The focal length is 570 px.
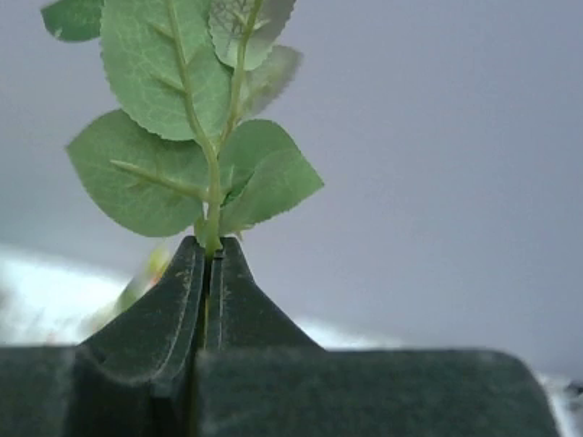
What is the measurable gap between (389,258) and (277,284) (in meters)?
0.145

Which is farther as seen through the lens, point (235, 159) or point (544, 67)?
point (544, 67)

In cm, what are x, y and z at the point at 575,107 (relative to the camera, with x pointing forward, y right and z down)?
(54.5, 26.2, -10.3)

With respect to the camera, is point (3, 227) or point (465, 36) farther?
point (3, 227)

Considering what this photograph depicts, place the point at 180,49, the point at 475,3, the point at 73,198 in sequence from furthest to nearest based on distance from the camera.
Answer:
the point at 73,198
the point at 475,3
the point at 180,49

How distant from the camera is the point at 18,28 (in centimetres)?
53.8

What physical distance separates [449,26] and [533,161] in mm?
169

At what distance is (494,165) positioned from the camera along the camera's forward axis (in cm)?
59.2

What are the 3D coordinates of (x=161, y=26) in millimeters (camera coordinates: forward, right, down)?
(123, -29, -43)

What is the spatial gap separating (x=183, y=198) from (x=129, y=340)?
5.8 cm

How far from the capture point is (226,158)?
5.37 inches

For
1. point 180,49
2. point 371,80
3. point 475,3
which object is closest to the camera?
point 180,49

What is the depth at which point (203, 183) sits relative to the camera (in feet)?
0.443

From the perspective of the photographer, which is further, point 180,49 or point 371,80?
point 371,80

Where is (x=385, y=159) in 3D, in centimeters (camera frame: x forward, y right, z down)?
(60.0, 9.7, -6.1)

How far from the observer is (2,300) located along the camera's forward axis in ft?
2.093

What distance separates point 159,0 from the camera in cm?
12.2

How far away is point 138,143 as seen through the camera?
0.429ft

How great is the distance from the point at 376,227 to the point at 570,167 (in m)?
0.203

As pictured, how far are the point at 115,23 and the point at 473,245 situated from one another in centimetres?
59.5

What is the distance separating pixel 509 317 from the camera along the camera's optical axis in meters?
0.728

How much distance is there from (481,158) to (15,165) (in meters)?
0.524

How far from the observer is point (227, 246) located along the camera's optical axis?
13.6 cm
